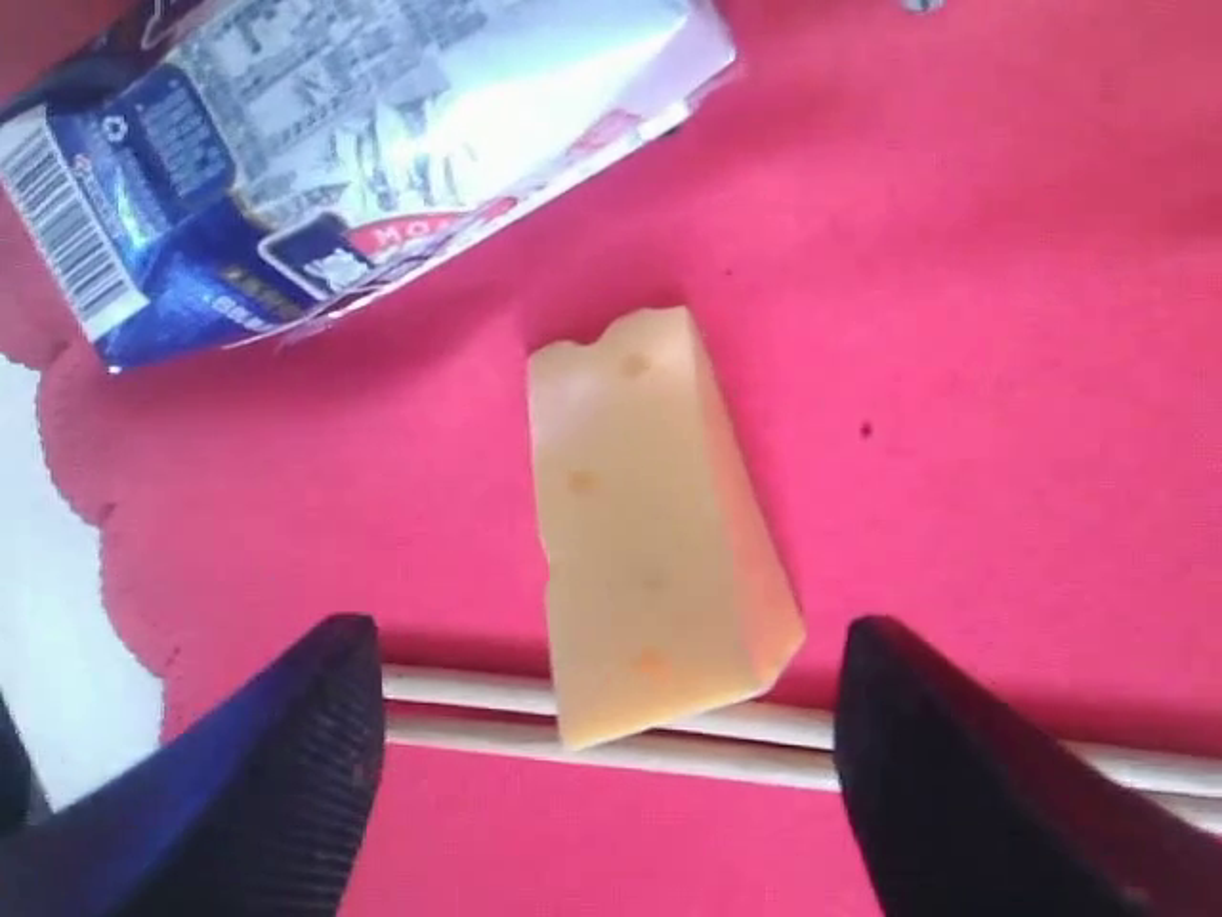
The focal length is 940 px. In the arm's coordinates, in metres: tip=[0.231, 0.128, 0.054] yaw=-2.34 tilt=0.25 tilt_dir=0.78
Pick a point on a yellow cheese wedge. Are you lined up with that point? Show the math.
Yellow cheese wedge: pixel (673, 610)
Where the gripper would land: (663, 569)
Offset right in the image: about 0.002 m
Offset up in the image: about -0.005 m
Image right, in the arm's axes = (cos(yaw), sin(yaw)) = (cos(-2.34), sin(-2.34)) = (-0.696, -0.718)
Image up, in the arm's axes = (-sin(yaw), cos(yaw)) = (0.718, -0.696)
Move = offset right * image right + offset up * image up = 0.002 * (-0.696, -0.718) + (-0.005) * (0.718, -0.696) = (-0.005, 0.002) m
New position = tip + move = (0.231, 0.128) + (-0.005, 0.002) = (0.226, 0.130) m
Length of the move = sqrt((-0.005)^2 + 0.002^2) = 0.005 m
Lined up (within 0.02 m)? 0.005 < 0.02, so yes
